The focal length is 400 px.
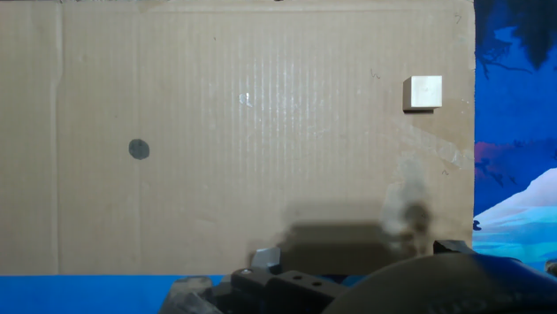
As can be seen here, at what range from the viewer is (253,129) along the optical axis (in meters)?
0.42

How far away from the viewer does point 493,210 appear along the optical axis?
41.9 cm

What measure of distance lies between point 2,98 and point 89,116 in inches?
3.66

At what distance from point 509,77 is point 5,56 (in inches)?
20.72

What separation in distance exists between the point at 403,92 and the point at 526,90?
131 mm

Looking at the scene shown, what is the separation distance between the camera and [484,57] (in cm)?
41.8

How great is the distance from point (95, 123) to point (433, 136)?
1.159ft

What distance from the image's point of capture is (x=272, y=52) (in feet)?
1.37

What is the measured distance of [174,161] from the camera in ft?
1.38

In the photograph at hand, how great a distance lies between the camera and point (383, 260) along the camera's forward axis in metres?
0.42

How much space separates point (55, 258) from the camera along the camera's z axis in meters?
0.42

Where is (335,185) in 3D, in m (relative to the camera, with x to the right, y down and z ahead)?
(0.060, 0.030, 0.418)

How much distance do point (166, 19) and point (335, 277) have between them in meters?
0.32

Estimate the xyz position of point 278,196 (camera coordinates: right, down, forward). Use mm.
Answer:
(0, 42, 419)

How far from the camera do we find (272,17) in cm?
41.8

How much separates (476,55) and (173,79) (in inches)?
12.47

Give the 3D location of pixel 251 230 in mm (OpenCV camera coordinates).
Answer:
(-28, 77, 420)

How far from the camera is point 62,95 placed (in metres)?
0.42
